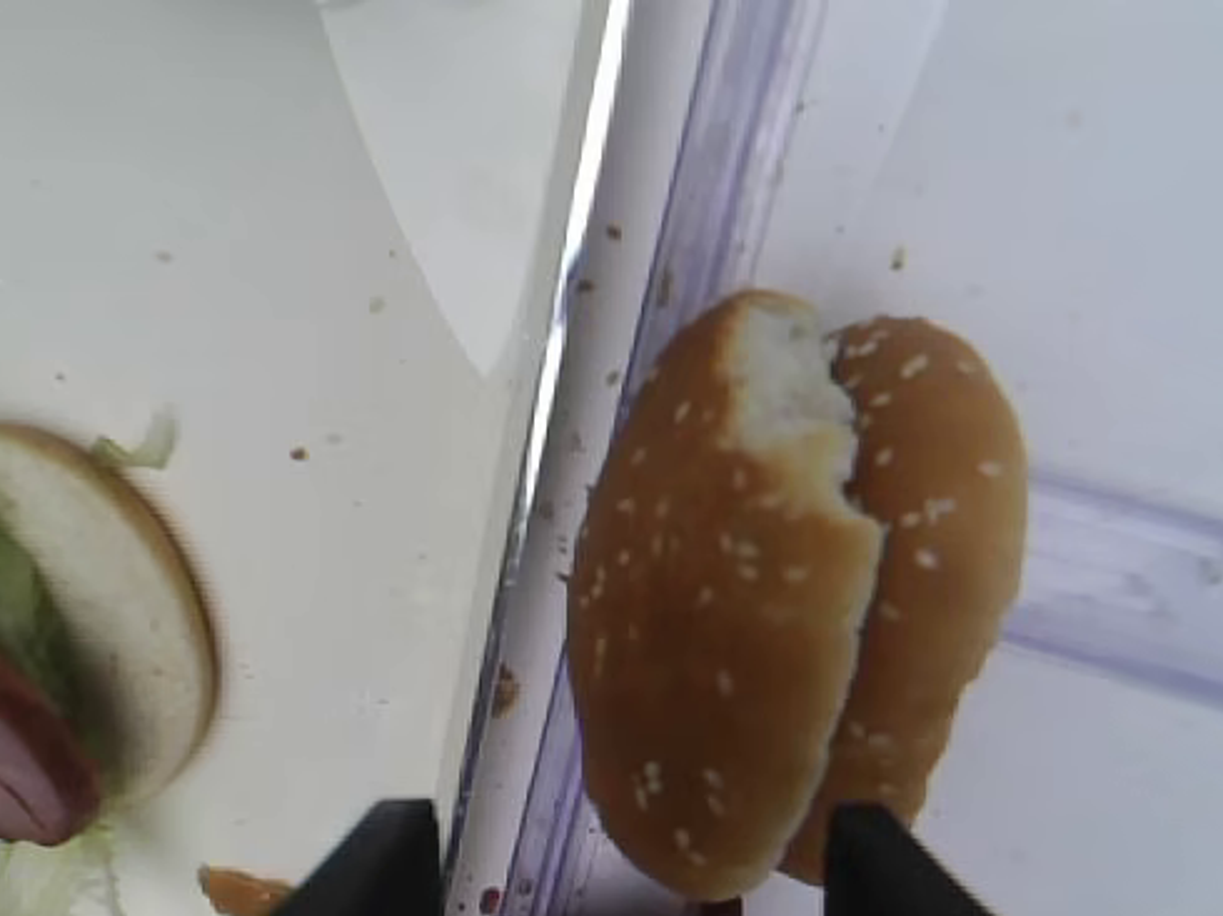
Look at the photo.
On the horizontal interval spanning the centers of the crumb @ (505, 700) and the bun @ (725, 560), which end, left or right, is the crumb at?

left

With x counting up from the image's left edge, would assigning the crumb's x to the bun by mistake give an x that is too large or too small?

too small

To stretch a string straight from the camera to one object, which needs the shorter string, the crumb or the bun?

the bun

